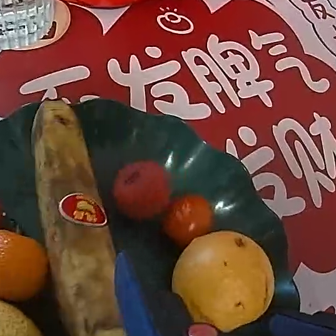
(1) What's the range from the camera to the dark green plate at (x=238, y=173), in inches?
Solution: 9.5 inches
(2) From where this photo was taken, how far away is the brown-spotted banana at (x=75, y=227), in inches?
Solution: 7.2 inches
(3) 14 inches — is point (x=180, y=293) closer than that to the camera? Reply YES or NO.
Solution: YES
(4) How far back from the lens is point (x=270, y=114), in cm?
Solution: 31.1 centimetres
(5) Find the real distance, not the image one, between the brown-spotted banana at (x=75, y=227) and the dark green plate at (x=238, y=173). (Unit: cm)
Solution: 11.1 centimetres
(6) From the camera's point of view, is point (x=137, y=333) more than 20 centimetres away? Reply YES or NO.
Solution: NO
